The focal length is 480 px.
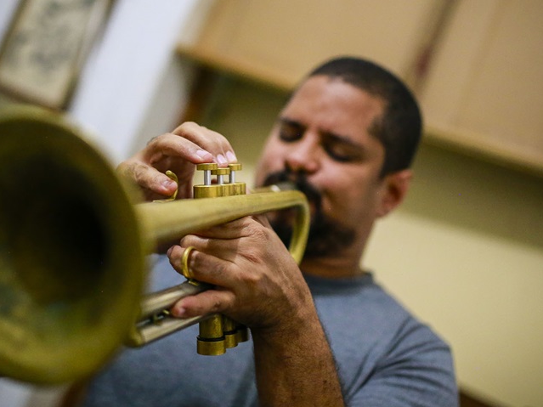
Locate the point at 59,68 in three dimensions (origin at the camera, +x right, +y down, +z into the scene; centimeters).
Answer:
(-80, -51, 181)

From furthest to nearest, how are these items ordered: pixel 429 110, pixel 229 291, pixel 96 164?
pixel 429 110 → pixel 229 291 → pixel 96 164

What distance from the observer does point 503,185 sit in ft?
4.00

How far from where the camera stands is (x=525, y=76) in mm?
1149

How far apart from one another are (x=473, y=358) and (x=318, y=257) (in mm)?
495

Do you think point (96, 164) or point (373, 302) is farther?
point (373, 302)

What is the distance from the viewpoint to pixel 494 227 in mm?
1149

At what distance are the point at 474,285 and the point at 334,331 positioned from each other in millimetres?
503

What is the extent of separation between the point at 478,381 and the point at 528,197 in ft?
1.50

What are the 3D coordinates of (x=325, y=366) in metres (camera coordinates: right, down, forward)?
(0.07, 0.21, 0.62)

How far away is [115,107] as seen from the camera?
169 centimetres

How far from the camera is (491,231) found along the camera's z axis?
1.14m

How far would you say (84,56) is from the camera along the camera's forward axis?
5.81 feet

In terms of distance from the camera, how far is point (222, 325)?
562mm

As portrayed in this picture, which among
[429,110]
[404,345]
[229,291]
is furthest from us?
[429,110]

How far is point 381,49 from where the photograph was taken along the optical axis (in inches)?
54.5

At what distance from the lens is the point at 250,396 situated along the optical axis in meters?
0.75

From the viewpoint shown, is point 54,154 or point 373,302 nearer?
point 54,154

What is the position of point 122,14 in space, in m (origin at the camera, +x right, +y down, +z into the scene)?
(-0.56, -0.71, 1.78)

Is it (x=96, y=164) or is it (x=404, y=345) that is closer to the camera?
(x=96, y=164)

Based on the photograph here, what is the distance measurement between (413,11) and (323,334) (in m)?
1.06

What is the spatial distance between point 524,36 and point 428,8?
0.91ft

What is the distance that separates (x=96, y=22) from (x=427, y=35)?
1.20 m
